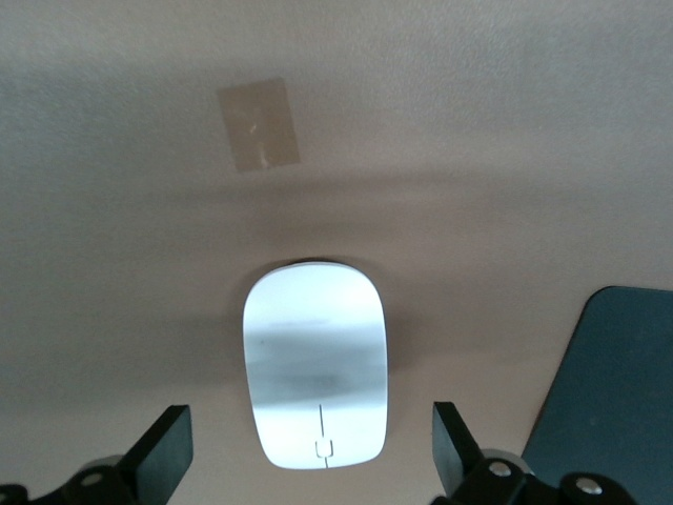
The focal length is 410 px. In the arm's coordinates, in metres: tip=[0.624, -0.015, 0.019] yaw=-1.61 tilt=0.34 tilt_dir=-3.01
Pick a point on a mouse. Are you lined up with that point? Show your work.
Mouse: pixel (317, 363)
Going straight down, the gripper lands at: (314, 387)
Offset right in the image ≈ 0.003 m
Offset up in the image ≈ 0.011 m
Image right, in the arm's axes = (cos(yaw), sin(yaw)) = (cos(-1.61), sin(-1.61)) = (-0.039, -0.999)
Image up, in the arm's axes = (-sin(yaw), cos(yaw)) = (0.999, -0.039)
Move = offset right * image right + offset up * image up = 0.003 * (-0.039, -0.999) + 0.011 * (0.999, -0.039) = (0.011, -0.003) m
Target = tip + move = (0.624, -0.015) + (0.011, -0.003) = (0.635, -0.018) m
Length of the move = sqrt(0.011^2 + (-0.003)^2) = 0.011 m
Lined up (within 0.02 m)? 0.011 < 0.02, so yes
